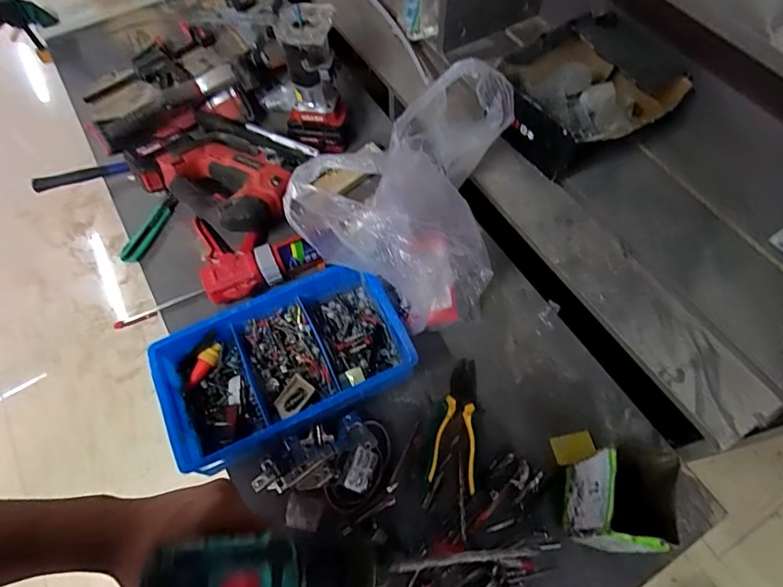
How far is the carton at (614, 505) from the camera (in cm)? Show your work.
Edges: (563, 498), (674, 498)
Physical size across the view ≈ 13.5 cm
Size in pixels = 674 - 563 = 111 px
Focal length ≈ 470 px
Depth = focal length × physical size / size in pixels = 470 × 13.5 / 111 = 57.2 cm
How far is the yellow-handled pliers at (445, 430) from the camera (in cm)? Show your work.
Edges: (471, 359), (466, 494)
Physical size across the view ≈ 20.1 cm
Size in pixels = √((471 - 466)² + (494 - 359)²) = 135 px
Depth = focal length × physical size / size in pixels = 470 × 20.1 / 135 = 70.0 cm
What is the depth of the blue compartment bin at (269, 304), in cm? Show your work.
Edges: (163, 418), (393, 307)
Physical size across the view ≈ 38.4 cm
Size in pixels = √((393 - 163)² + (418 - 307)²) = 255 px
Depth = focal length × physical size / size in pixels = 470 × 38.4 / 255 = 70.8 cm
